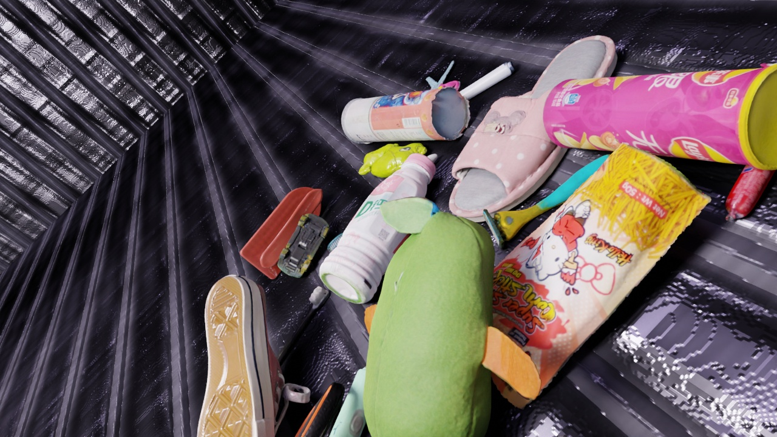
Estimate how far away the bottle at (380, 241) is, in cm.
65.4
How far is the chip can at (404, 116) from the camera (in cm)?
79.8
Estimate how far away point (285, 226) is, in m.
0.779
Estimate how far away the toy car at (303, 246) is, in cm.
76.1
